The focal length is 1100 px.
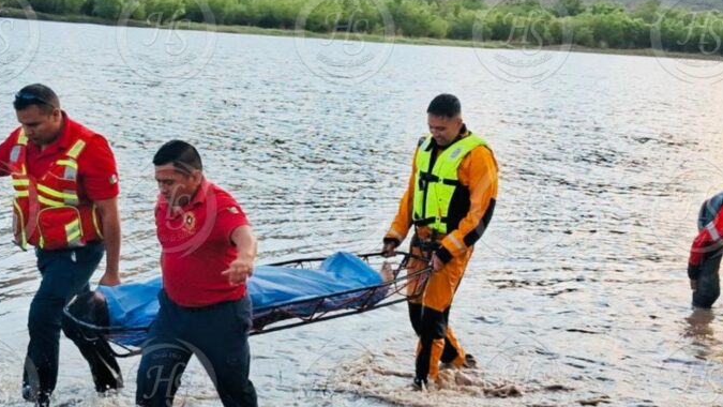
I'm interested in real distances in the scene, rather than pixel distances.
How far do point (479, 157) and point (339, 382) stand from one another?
2.56 meters

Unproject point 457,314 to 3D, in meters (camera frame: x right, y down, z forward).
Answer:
(1.12, 1.29, 12.78)

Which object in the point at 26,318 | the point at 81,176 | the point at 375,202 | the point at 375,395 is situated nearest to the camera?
the point at 81,176

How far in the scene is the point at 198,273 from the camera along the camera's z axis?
6760 millimetres

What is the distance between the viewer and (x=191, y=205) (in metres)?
6.75

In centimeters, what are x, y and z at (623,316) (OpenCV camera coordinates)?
(311, 134, 1309)

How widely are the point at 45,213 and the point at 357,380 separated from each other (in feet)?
11.7

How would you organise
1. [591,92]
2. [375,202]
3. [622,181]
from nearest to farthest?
1. [375,202]
2. [622,181]
3. [591,92]

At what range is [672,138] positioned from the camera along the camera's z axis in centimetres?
3895

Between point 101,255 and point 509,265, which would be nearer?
point 101,255

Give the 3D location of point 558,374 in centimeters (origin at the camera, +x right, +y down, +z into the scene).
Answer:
(189, 164, 1059)

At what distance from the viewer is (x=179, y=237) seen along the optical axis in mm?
6786

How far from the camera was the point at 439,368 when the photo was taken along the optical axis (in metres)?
10.0

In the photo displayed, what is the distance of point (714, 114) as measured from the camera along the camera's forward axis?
52333 millimetres

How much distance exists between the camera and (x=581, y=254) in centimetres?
1713

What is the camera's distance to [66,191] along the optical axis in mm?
7660

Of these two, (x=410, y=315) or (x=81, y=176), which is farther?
(x=410, y=315)

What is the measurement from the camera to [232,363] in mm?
6959

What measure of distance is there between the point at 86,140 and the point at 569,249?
36.6 ft

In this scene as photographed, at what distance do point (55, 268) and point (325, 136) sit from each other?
23.8 m

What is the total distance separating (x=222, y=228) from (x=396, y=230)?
319 cm

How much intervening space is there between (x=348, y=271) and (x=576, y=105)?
151 ft

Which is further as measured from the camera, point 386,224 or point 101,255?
point 386,224
